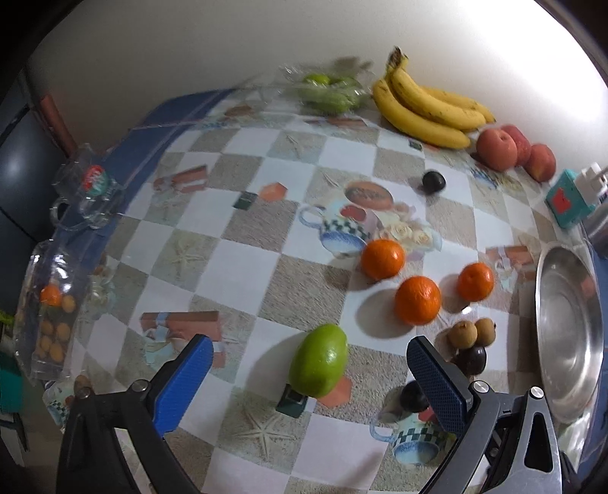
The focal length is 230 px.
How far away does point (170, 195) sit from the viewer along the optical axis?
259mm

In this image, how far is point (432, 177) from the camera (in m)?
0.222

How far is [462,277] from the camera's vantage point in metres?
0.178

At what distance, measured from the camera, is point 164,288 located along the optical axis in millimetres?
205

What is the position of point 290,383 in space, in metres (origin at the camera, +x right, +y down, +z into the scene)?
(-0.012, 0.079, 0.146)

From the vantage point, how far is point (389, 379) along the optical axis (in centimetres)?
16.5

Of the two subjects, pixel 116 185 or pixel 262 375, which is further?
pixel 116 185

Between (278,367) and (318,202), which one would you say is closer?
(278,367)

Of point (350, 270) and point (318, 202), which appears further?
point (318, 202)

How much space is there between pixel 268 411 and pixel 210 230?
0.185 meters

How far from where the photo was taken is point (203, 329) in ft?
0.614

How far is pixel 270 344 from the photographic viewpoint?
0.593ft

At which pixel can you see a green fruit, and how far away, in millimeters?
[319, 360], 143 millimeters

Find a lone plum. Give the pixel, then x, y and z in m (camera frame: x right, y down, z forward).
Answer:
(433, 181), at (0.141, -0.097, 0.222)

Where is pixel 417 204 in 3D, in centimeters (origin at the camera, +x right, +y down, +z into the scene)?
(12.2, -7.0, 23.3)

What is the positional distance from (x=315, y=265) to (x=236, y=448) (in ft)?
0.582

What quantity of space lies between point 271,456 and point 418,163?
35.6 cm

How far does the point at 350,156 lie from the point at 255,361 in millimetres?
252

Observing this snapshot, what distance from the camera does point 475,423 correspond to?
0.148ft

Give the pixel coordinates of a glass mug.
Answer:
(89, 194)

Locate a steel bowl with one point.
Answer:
(547, 274)
